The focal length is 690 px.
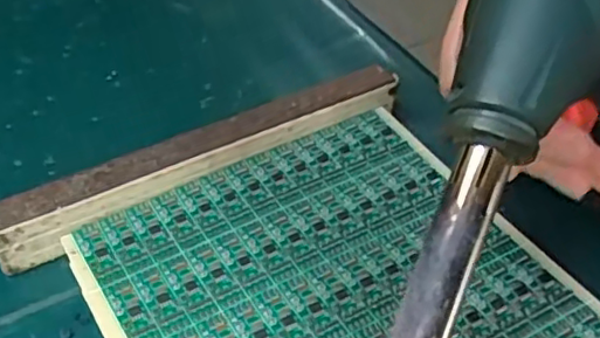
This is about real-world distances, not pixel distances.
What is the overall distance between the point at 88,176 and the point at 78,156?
0.060 meters

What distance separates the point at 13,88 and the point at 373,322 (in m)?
0.239

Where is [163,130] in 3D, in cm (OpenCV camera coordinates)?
(-7.3, -2.0, 36.0)

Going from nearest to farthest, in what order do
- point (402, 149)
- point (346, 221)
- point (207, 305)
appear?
point (207, 305), point (346, 221), point (402, 149)

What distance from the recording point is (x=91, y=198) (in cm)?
27.8

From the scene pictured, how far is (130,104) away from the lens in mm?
371

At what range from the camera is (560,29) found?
7.87 inches

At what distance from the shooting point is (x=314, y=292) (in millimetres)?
264

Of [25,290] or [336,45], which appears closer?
[25,290]

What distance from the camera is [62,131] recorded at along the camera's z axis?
347 mm

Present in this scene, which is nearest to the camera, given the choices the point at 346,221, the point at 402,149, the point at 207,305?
the point at 207,305

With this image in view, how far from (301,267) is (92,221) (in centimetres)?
9.0

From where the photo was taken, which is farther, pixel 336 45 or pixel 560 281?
pixel 336 45

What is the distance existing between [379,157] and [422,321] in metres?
0.137

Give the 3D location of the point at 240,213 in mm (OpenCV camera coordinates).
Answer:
(-26, 19, 290)

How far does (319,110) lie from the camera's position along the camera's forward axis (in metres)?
0.325

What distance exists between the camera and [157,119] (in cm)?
36.3

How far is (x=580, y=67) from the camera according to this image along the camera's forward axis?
0.202m

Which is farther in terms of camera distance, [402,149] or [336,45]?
[336,45]

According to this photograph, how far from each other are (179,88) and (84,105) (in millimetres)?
52

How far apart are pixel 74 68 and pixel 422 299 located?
271 mm

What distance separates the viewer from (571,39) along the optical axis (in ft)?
0.654

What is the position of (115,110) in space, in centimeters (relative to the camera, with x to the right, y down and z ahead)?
(-10.0, -3.1, 36.6)
